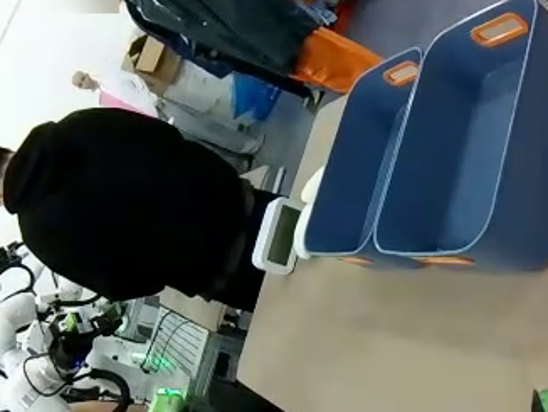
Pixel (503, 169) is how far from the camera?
0.49 metres from the camera.
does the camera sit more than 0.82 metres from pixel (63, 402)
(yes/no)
yes
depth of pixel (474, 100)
Roughly 0.72 metres from the viewpoint.
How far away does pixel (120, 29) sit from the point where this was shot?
That's 5.38 metres.
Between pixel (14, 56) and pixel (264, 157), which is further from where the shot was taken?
Pixel (264, 157) is farther.
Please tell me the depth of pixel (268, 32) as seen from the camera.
That's 2.10 metres.
